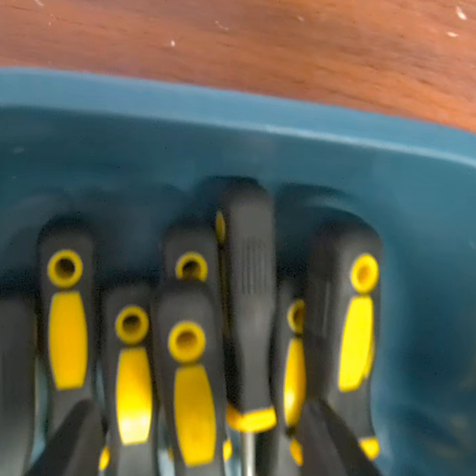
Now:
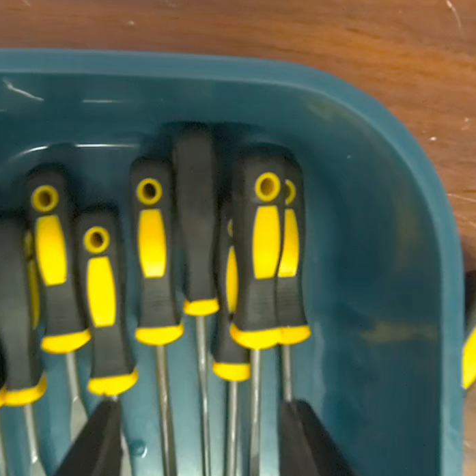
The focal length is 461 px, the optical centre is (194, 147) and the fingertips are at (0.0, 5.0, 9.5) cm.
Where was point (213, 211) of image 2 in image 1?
[272, 295]
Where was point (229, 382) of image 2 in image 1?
out of view
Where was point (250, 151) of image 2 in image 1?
[340, 225]
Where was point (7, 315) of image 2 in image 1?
out of view
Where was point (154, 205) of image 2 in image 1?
[196, 284]
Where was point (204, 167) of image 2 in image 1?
[264, 239]
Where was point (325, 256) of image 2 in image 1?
[395, 348]
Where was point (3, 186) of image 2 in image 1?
out of view
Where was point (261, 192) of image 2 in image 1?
[356, 281]
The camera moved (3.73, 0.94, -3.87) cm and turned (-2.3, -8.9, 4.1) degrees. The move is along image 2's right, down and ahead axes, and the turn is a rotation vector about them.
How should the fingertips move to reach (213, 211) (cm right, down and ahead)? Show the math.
Same point in image 1: (272, 295)
Lens distortion: small
Corrected for the turn = (272, 295) rotated by (2.3, 8.9, -4.1) degrees = (357, 272)
Parallax in x = 357 - 213 = 144 px
Pixels from centre = 357 - 194 = 163 px
Depth = (focal length * move right - pixels from centre * move ahead) / parallax = (461 * 3.73 - 163 * (-3.87)) / 144 = (1719.53 - (-630.81)) / 144 = 2350.34 / 144 = 16.3 cm
Right of the camera: about 0.7 cm
Down from the camera: about 2.1 cm
Offset = (right, down, depth) - fingertips = (0.7, 2.1, 16.3) - (0.0, 5.0, 9.5) = (0.7, -2.9, 6.8) cm
Between the fingers? no
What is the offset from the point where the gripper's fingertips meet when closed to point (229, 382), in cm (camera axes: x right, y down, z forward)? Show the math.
Same point in image 1: out of view, so can't triangulate
Estimated depth: about 16.9 cm
Right of the camera: about 1.3 cm
Down from the camera: about 8.0 cm
Offset = (right, down, depth) - fingertips = (1.3, 8.0, 16.9) - (0.0, 5.0, 9.5) = (1.3, 3.0, 7.4) cm
Between the fingers? no
